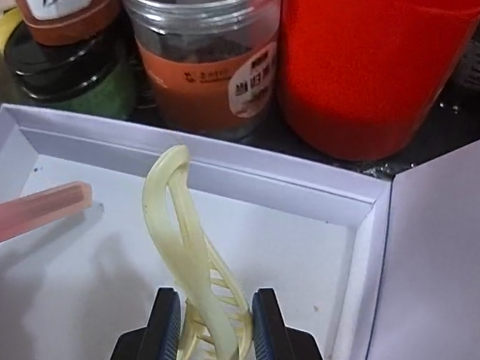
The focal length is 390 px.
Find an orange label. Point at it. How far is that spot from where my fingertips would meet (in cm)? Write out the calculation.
Where the fingertips would meet: at (220, 303), depth: about 12.9 cm
Orange label: at (215, 96), depth: about 20.4 cm
Forward = object depth - fingertip depth = 20.4 - 12.9 = 7.5 cm
Right of the fingertips: about -0.2 cm
Down from the fingertips: about -9.1 cm
Total distance = sqrt(forward^2 + right^2 + down^2) = sqrt(7.5^2 + (-0.2)^2 + (-9.1)^2) = 11.8 cm
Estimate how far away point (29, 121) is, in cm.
21.3
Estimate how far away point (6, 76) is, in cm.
20.2
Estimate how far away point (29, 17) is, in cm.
17.1
